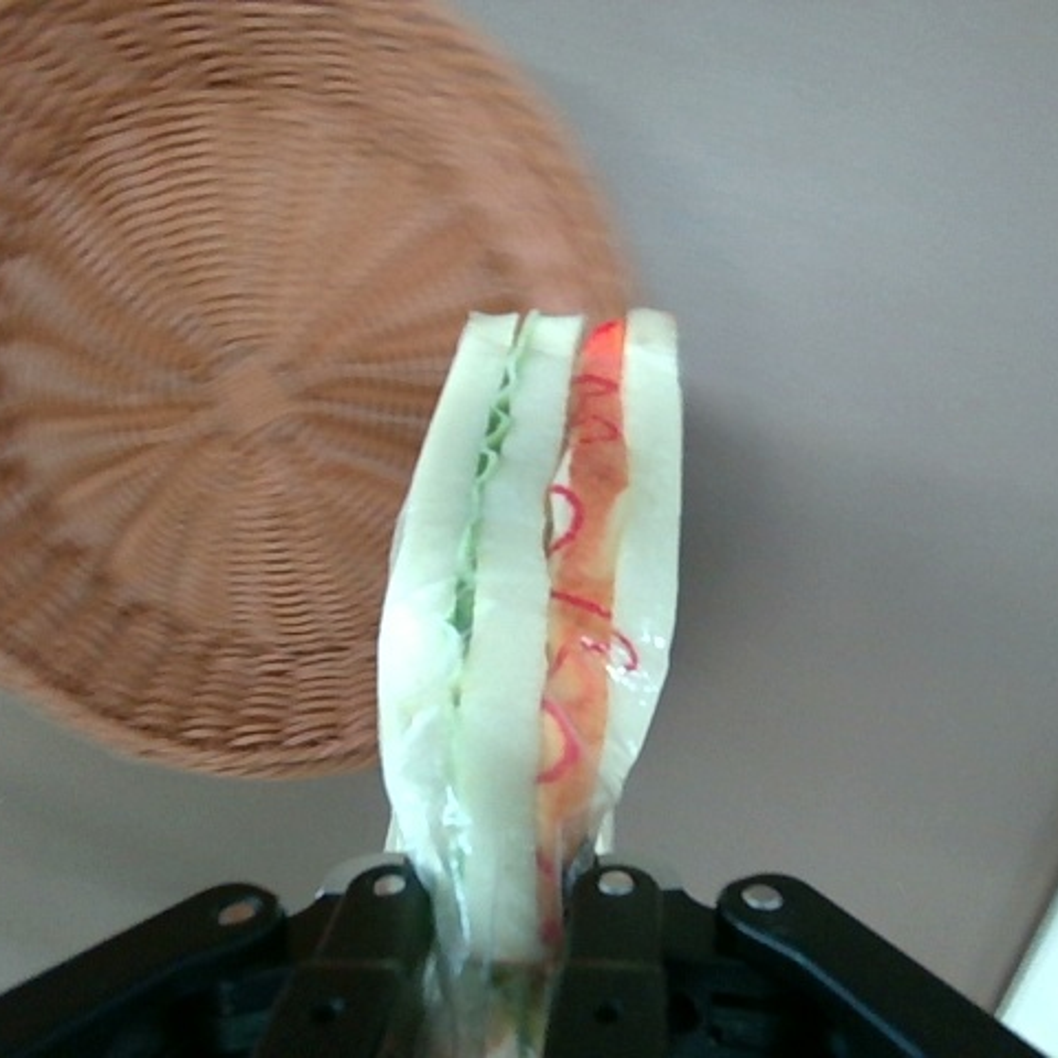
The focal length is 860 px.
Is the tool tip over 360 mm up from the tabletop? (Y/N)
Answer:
N
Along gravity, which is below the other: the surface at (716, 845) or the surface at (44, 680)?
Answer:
the surface at (716, 845)
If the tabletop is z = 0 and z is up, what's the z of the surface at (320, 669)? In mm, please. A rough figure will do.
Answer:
22 mm
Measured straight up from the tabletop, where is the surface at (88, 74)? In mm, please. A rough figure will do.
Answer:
24 mm
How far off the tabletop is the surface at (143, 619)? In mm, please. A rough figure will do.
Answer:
17 mm
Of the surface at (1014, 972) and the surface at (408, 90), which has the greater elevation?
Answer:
the surface at (408, 90)
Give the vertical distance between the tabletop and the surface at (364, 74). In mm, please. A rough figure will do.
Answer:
30 mm
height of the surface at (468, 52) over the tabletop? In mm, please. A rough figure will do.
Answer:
52 mm
